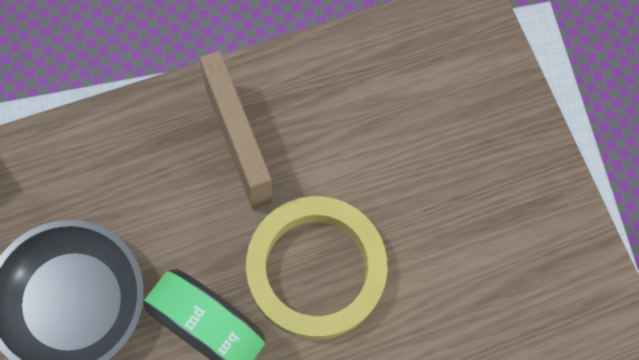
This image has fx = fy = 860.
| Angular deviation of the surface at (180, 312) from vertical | 75 deg |
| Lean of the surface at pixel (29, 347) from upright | 45 deg |
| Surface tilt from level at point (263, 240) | 0 deg |
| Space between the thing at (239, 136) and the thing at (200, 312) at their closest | 7.5 cm |
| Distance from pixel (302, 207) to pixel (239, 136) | 7.5 cm |
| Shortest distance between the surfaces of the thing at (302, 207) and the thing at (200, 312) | 1.3 cm |
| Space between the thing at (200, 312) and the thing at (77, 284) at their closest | 0.5 cm |
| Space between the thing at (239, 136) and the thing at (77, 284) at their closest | 9.4 cm |
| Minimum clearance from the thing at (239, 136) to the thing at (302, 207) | 1.1 cm |
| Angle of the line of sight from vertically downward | 17 deg |
